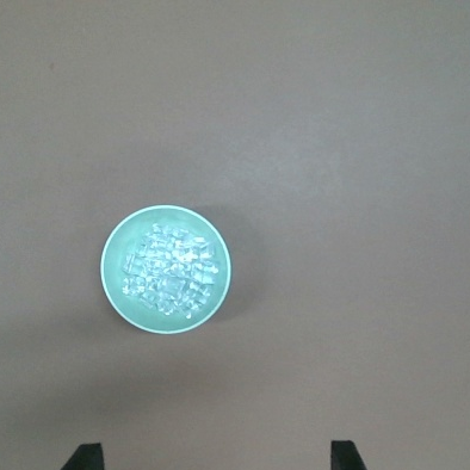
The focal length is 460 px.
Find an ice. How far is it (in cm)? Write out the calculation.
Position in the image: (168, 268)
Edges: (154, 309), (189, 230)
Size in pixels = √((189 - 154)² + (309 - 230)²) = 86 px
Actual size ≈ 9.5 cm
Distance = focal length × actual size / size in pixels = 460 × 9.5 / 86 = 50.8 cm
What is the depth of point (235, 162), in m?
0.522
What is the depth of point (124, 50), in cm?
49.9
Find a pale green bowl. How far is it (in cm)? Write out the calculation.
Position in the image: (115, 298)
Edges: (100, 269), (230, 269)
Size in pixels = 230 - 100 = 130 px
Actual size ≈ 13.6 cm
Distance = focal length × actual size / size in pixels = 460 × 13.6 / 130 = 48.1 cm
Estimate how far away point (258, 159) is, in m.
0.523
